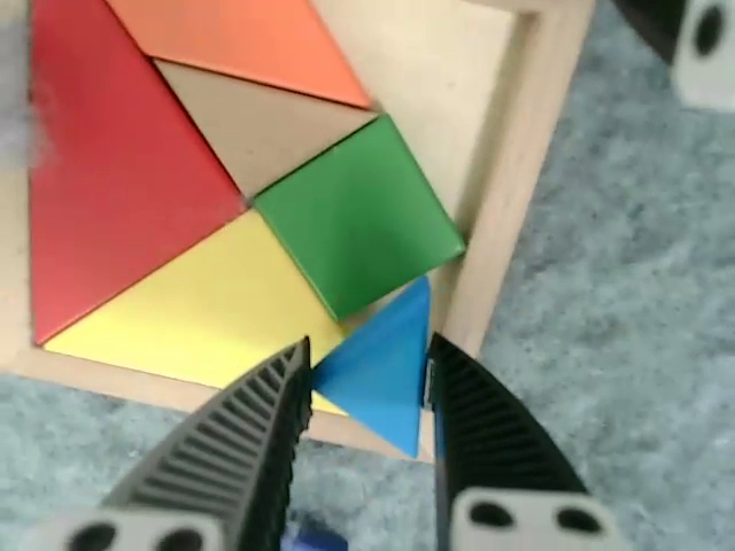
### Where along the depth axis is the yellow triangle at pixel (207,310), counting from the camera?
12.8 cm.

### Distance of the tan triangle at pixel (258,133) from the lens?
11.2 cm.

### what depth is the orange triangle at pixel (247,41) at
10.5 cm.

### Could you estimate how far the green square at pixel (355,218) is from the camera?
11.7 cm.

